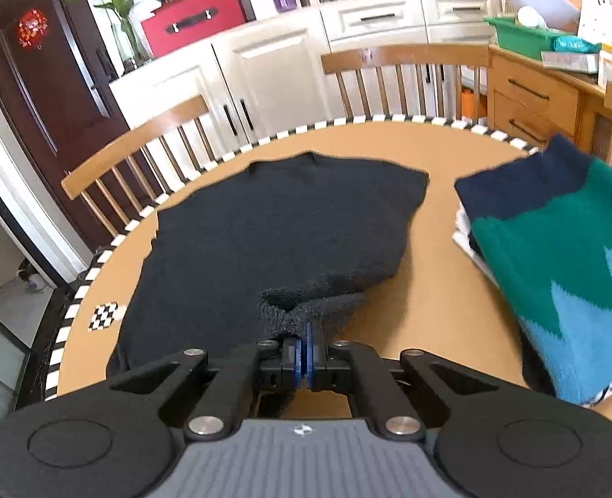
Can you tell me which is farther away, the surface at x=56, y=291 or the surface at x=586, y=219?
The surface at x=56, y=291
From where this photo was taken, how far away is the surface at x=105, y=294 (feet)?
1.6 feet
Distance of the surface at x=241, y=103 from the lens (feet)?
4.1 feet
